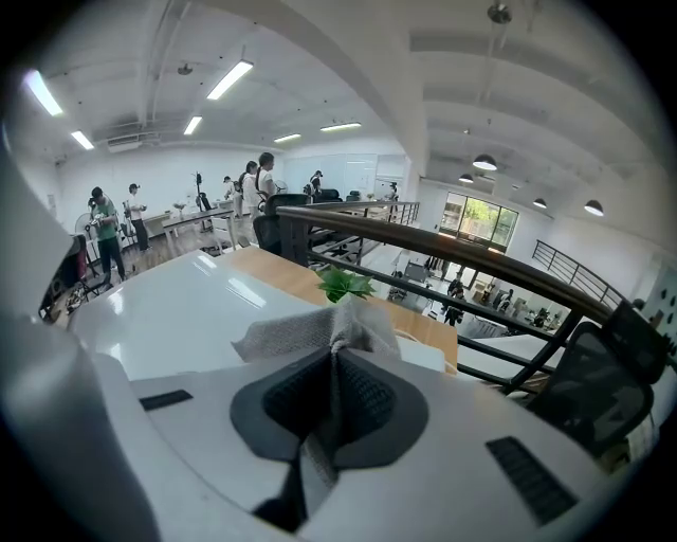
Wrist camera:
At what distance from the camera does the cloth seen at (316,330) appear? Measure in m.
Approximately 0.125 m.
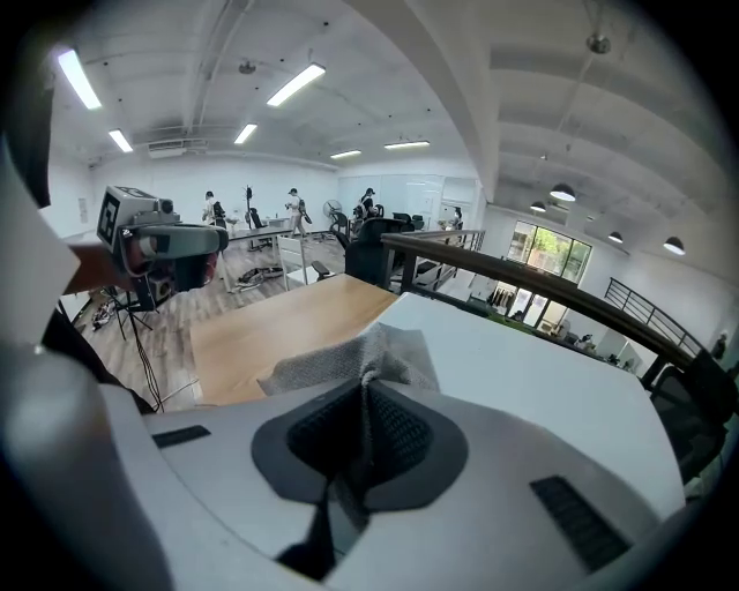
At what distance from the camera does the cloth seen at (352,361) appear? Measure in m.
Approximately 0.121 m.
